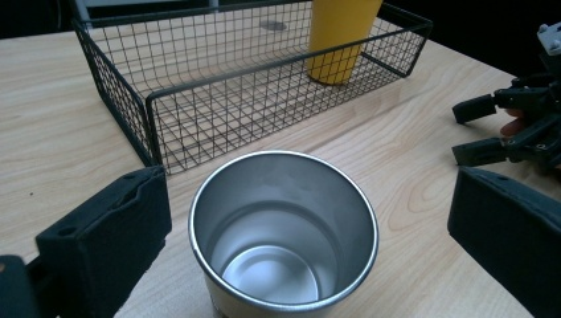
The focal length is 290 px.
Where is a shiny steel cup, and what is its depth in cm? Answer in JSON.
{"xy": [283, 228], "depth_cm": 18.5}
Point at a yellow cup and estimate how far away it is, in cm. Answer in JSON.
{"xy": [343, 17], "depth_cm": 30.5}
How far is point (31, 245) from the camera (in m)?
0.18
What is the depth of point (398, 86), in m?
0.40
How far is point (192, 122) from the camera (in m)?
0.28
